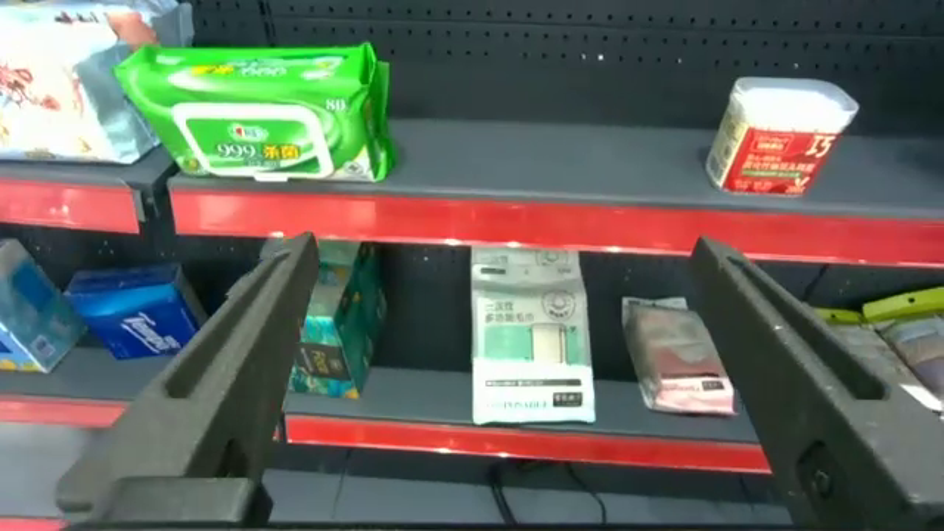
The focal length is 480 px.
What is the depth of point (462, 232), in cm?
42.1
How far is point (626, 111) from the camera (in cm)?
54.1
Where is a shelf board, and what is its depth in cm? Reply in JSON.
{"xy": [542, 185], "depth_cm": 42.2}
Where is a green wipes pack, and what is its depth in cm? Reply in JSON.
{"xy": [263, 112], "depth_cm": 36.5}
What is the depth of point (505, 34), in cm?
60.8
